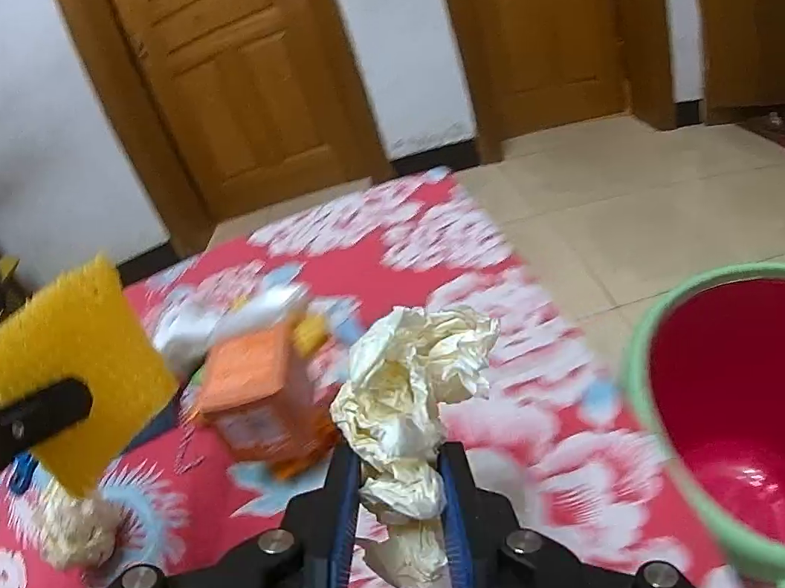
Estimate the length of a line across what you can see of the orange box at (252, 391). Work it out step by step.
Physical size ≈ 6.2 cm
Edge pixels: (237, 337), (273, 460)
Size in the image = √((273 − 237)² + (460 − 337)²) = 128 px
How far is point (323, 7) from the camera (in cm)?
124.5
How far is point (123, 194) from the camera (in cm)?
158.7
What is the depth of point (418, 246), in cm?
36.0
